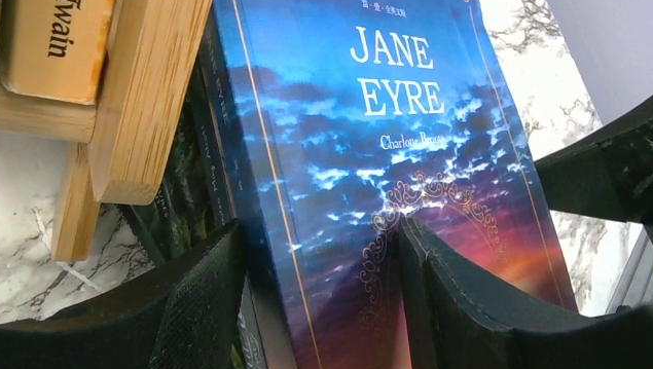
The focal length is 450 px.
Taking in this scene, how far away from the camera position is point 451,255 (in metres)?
0.106

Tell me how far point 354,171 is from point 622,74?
1.820 feet

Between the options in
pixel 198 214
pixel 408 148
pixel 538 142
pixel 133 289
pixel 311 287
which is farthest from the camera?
pixel 538 142

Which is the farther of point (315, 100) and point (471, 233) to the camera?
point (471, 233)

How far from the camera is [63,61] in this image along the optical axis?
0.346 ft

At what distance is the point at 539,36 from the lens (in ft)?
1.612

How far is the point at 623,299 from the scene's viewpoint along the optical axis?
476 mm

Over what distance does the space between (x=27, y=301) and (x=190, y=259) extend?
117mm

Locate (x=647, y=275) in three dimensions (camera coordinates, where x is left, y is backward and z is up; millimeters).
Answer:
(-380, -510, -108)

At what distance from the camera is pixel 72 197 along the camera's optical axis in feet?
0.522

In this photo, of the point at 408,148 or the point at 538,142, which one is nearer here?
the point at 408,148

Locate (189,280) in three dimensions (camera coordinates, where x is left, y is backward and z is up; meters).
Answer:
(0.028, -0.093, -0.020)

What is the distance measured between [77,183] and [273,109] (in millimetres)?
79

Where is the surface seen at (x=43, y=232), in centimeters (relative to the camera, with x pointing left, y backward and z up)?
(11.6, -18.7, -2.0)

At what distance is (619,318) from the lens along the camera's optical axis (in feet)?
0.126

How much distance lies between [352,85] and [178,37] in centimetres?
7.3

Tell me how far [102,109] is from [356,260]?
0.080 meters

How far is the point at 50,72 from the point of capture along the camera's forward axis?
0.106 meters

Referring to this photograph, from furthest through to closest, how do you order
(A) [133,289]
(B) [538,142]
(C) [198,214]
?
(B) [538,142] → (C) [198,214] → (A) [133,289]

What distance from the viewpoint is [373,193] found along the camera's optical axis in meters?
0.146

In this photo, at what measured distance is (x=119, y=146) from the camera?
0.312ft

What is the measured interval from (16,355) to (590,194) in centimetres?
23.4

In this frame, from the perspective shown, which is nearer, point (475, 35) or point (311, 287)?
point (311, 287)
